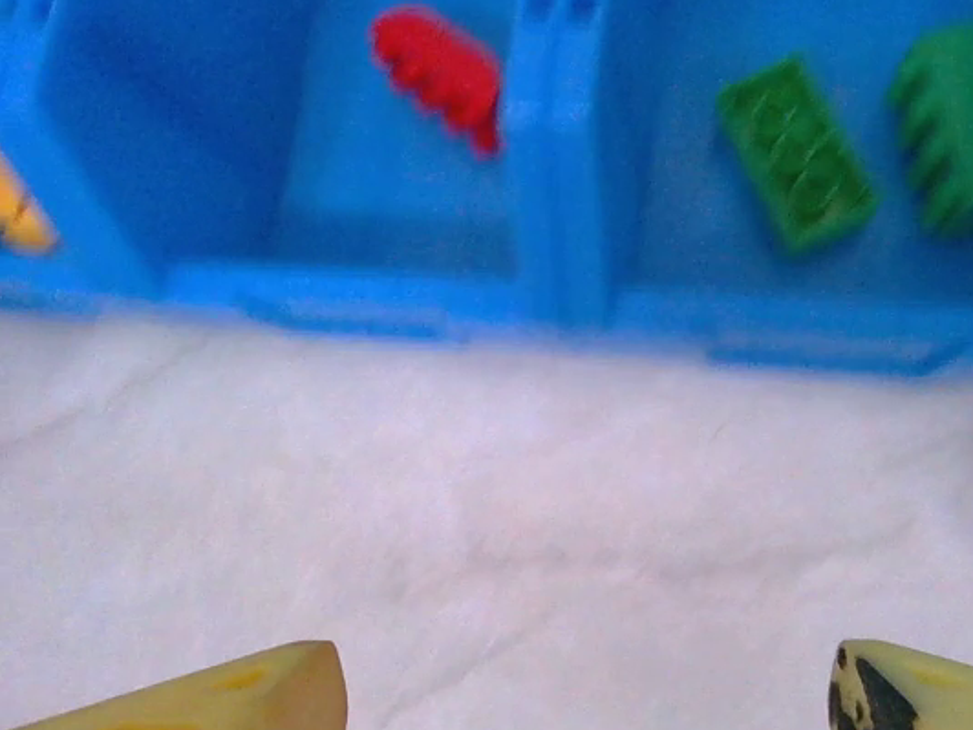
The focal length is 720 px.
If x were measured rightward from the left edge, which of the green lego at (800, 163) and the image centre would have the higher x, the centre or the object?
the object
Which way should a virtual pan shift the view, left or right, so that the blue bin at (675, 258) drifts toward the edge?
left
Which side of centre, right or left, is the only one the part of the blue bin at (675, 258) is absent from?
left
